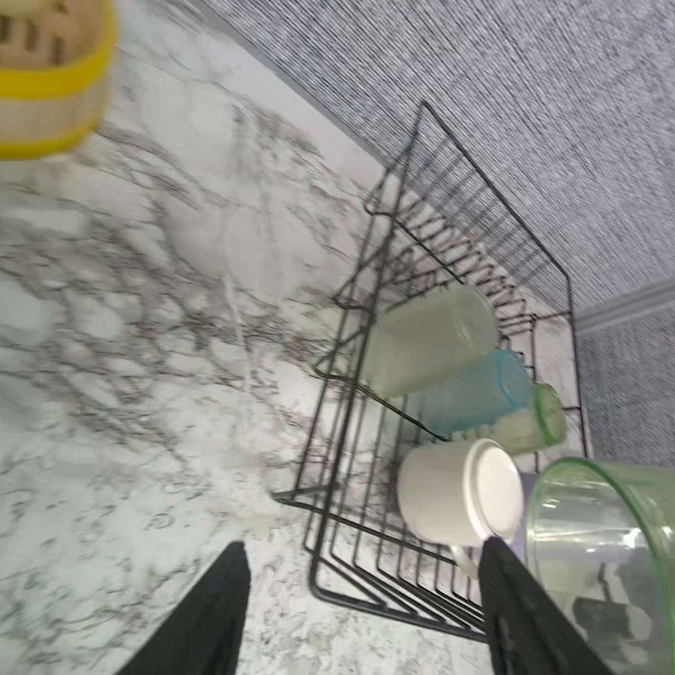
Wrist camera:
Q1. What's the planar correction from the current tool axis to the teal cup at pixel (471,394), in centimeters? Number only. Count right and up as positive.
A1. +11, -11

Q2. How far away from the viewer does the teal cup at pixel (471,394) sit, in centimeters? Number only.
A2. 35

